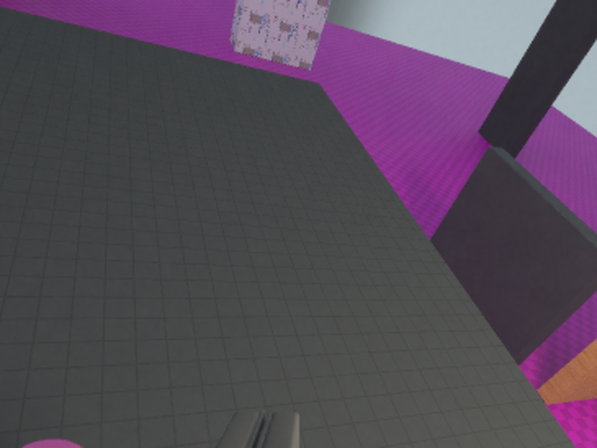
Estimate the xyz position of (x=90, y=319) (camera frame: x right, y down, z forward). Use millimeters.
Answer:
(-111, 52, 234)

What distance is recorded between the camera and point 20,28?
19.83 inches

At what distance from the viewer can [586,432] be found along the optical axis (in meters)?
1.20

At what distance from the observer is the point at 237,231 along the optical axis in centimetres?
33.6

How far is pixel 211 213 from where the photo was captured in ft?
1.13

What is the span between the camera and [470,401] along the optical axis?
0.869 ft

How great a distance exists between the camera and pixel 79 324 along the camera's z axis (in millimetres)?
230

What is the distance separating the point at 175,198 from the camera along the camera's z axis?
0.34 metres

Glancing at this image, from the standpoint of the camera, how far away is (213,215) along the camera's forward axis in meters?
0.34

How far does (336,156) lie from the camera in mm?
499
